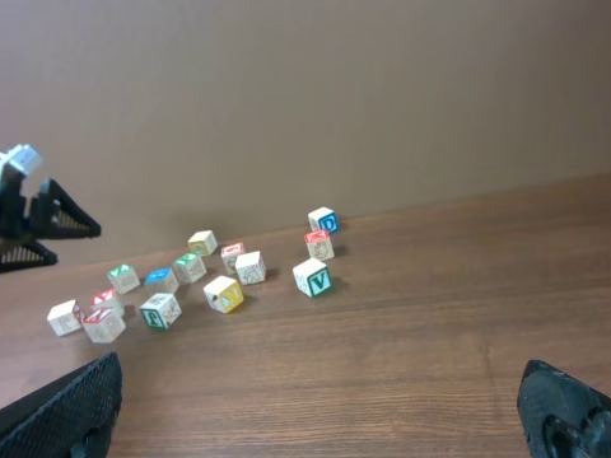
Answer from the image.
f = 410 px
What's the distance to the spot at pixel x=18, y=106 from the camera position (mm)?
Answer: 617
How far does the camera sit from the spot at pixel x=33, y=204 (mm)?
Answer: 417
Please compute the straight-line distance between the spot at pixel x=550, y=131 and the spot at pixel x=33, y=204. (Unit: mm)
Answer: 602
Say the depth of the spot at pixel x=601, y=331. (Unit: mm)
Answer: 304
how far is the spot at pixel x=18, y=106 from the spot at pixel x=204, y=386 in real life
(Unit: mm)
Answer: 522
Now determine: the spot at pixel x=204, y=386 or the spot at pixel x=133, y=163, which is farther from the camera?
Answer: spot at pixel x=133, y=163
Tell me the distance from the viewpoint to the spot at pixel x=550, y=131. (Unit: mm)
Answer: 516
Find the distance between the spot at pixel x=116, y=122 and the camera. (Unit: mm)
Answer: 606
